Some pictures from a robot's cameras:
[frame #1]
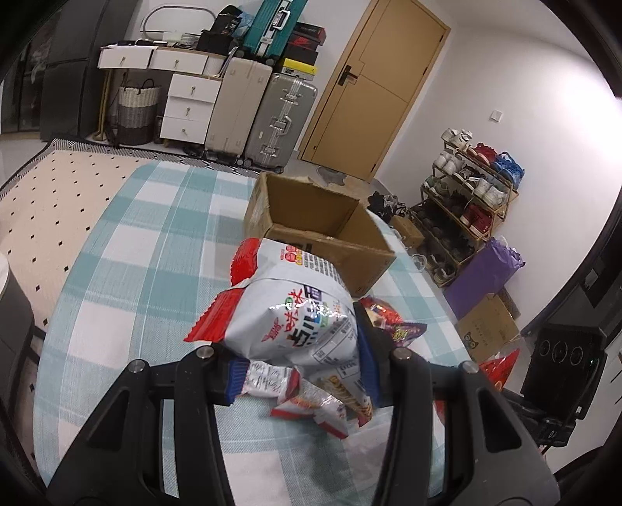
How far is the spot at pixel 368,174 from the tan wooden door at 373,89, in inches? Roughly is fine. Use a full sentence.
The distance separating the spot at pixel 368,174 and the tan wooden door at 373,89 is roughly 40 inches.

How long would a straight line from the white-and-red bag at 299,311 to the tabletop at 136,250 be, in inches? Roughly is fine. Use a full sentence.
The segment joining the white-and-red bag at 299,311 and the tabletop at 136,250 has a length of 12 inches.

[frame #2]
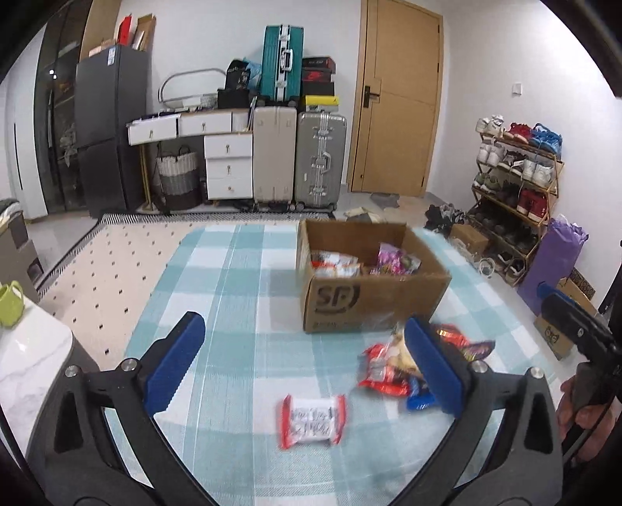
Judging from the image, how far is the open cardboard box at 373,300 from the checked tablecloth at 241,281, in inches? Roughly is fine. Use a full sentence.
As the crow flies, the open cardboard box at 373,300 to the checked tablecloth at 241,281 is 9 inches.

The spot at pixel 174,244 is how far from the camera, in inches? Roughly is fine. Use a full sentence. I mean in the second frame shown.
The distance from the camera to the spot at pixel 174,244 is 53 inches.

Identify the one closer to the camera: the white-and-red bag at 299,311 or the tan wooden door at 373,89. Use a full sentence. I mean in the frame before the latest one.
Between the white-and-red bag at 299,311 and the tan wooden door at 373,89, the one that comes first in depth is the white-and-red bag.

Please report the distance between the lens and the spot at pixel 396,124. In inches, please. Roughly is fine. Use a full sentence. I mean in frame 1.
The distance between the lens and the spot at pixel 396,124 is 91 inches.

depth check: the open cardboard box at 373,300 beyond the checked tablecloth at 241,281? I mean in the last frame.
no

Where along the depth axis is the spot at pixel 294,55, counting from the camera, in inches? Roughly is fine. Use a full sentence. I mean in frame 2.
As far as I can tell, the spot at pixel 294,55 is 52 inches from the camera.

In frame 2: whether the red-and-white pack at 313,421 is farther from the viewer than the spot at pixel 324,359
no

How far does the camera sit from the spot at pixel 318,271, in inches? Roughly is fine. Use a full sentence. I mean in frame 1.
As far as I can tell, the spot at pixel 318,271 is 4 inches from the camera.

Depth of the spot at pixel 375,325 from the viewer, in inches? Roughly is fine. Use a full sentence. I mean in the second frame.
The distance from the camera to the spot at pixel 375,325 is 13 inches.

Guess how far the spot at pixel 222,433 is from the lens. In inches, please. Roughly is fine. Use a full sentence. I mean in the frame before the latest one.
The image puts the spot at pixel 222,433 at a depth of 6 inches.

